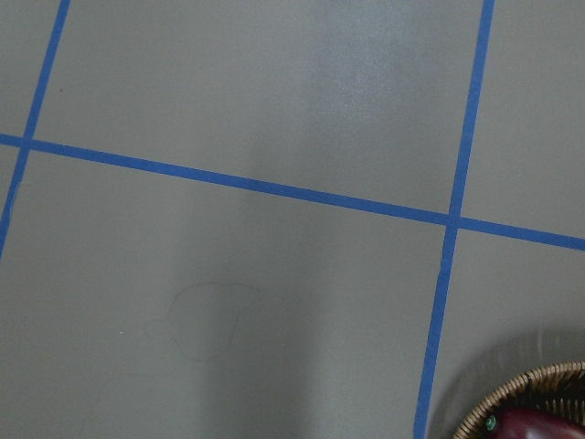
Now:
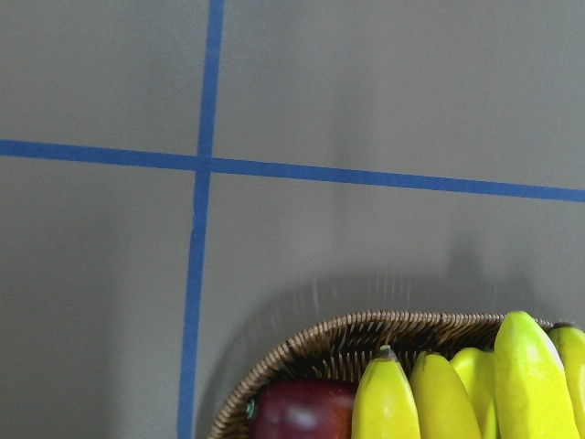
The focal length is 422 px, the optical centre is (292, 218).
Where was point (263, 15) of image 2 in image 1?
[510, 108]
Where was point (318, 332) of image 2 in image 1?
[555, 371]
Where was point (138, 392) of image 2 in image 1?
[386, 394]
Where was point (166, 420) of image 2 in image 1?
[405, 422]
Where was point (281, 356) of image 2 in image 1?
[521, 384]
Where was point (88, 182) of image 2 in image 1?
[366, 227]
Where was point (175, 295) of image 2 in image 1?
[421, 322]
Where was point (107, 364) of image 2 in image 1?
[365, 367]
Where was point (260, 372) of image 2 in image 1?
[503, 394]
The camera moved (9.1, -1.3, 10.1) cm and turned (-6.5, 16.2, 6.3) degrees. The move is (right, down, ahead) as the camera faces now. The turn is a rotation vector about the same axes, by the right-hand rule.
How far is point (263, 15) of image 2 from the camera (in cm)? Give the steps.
In image 1: (510, 108)
Lens distortion: small
Without the rotation = (510, 108) rotated by (6.5, -16.2, -6.3) degrees = (366, 52)
Shift in x = 366 - 263 = 103 px
Pixels from centre = 366 - 292 = 74 px
Depth = (focal length * move right - pixels from centre * move ahead) / shift = (422 * 9.1 - 74 * 10.1) / 103 = (3840.2 - 747.4) / 103 = 3092.8 / 103 = 30.0 cm
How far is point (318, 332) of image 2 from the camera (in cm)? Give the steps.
In image 1: (555, 371)
Lens distortion: small
Without the rotation = (555, 371) rotated by (6.5, -16.2, -6.3) degrees = (416, 285)
Shift in x = 416 - 318 = 98 px
Pixels from centre = 416 - 292 = 124 px
Depth = (focal length * move right - pixels from centre * move ahead) / shift = (422 * 9.1 - 124 * 10.1) / 98 = (3840.2 - 1252.4) / 98 = 2587.8 / 98 = 26.4 cm
